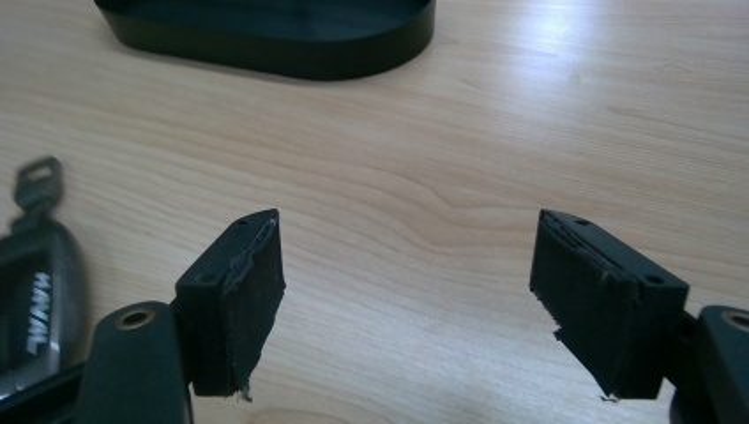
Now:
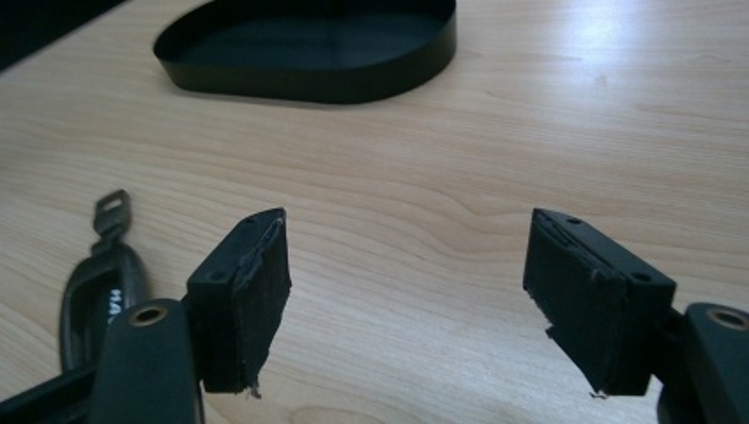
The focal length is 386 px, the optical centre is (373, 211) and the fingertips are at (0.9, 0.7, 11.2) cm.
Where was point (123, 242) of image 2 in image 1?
[53, 219]
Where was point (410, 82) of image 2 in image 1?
[387, 62]
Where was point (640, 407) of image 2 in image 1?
[612, 408]
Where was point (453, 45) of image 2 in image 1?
[431, 28]
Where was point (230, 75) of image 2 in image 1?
[187, 36]
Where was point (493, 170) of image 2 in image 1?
[470, 162]
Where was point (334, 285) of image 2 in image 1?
[302, 275]
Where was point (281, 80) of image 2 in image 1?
[246, 47]
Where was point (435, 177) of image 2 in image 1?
[410, 165]
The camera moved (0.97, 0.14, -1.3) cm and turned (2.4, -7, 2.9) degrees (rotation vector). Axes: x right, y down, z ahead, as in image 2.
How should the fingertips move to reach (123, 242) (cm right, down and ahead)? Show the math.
Same point in image 1: (53, 219)
Lens distortion: small
Without the rotation = (53, 219) rotated by (-2.4, 7, -2.9) degrees = (126, 248)
Disparity in y = 248 - 242 = 6 px, too small to triangulate
Depth by eye: about 21.6 cm
Right of the camera: about -14.2 cm
Down from the camera: about 1.8 cm
Offset = (right, down, depth) - fingertips = (-14.2, 1.8, 21.6) - (0.9, 0.7, 11.2) = (-15.1, 1.1, 10.4) cm
Between the fingers? no
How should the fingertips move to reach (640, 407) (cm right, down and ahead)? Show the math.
Same point in image 1: (612, 408)
Lens distortion: small
Without the rotation = (612, 408) rotated by (-2.4, 7, -2.9) degrees = (702, 433)
Disparity in x = 702 - 640 = 62 px
Pixels from centre = 702 - 373 = 329 px
Depth = (focal length * move right - pixels from centre * move ahead) / disparity = (386 * 0.97 - 329 * (-1.3)) / 62 = (374.42 - (-427.7)) / 62 = 802.12 / 62 = 12.9 cm
Right of the camera = (x - centre x) * depth / focal length = (640 - 373) * 12.9 / 386 = 8.9 cm
Down from the camera = (y - centre y) * depth / focal length = (407 - 211) * 12.9 / 386 = 6.6 cm
Offset = (right, down, depth) - fingertips = (8.9, 6.6, 12.9) - (0.9, 0.7, 11.2) = (8.0, 5.9, 1.7) cm
Between the fingers? no
